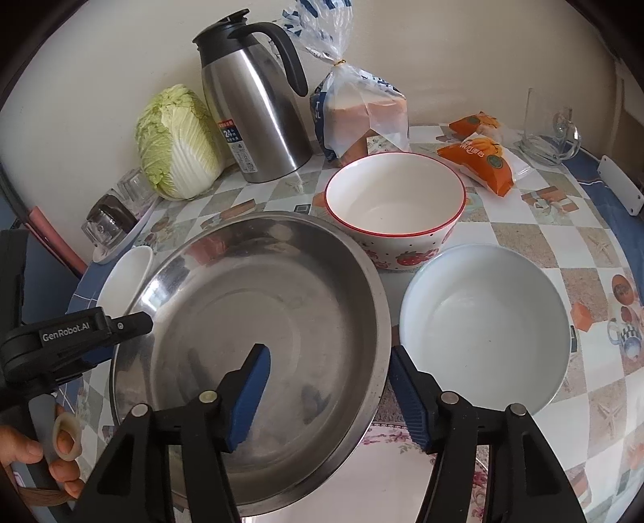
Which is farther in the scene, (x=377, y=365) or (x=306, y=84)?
(x=306, y=84)

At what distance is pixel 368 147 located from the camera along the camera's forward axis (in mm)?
283

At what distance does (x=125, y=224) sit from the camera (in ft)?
1.261

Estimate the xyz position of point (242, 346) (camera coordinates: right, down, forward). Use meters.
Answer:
(-0.062, 0.047, 0.173)

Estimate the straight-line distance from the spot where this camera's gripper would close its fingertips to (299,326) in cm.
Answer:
4.8

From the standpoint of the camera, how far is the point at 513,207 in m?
0.212

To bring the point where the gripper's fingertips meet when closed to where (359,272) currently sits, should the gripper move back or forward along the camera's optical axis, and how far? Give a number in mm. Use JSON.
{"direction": "forward", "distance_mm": 21}

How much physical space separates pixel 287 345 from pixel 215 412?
0.100 meters

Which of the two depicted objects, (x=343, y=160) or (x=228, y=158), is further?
(x=228, y=158)

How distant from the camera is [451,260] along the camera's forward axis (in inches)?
5.64

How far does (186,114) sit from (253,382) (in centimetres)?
39.3

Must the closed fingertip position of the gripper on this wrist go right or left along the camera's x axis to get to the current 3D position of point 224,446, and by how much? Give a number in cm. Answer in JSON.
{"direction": "left", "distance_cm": 3.1}

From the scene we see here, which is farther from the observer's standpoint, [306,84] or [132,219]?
[132,219]

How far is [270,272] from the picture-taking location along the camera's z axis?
0.202 meters

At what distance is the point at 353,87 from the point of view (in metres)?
0.226

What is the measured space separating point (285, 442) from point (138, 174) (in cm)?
61.2

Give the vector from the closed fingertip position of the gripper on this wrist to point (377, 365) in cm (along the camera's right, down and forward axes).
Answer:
(2.3, 0.3, -1.7)

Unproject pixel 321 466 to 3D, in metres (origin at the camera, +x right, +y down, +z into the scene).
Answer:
(-0.002, 0.078, 0.085)

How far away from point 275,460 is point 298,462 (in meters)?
0.019

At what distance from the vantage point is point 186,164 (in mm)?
317

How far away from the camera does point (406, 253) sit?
17.0 centimetres

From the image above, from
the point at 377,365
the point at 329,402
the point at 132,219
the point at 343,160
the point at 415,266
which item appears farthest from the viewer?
the point at 132,219

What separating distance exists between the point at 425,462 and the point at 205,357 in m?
0.176

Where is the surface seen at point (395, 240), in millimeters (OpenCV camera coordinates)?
(44, -28, 154)

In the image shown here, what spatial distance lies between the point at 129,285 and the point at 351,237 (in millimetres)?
303

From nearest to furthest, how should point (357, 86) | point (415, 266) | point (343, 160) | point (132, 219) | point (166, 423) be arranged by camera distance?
point (166, 423)
point (415, 266)
point (357, 86)
point (343, 160)
point (132, 219)

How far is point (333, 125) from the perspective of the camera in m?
0.250
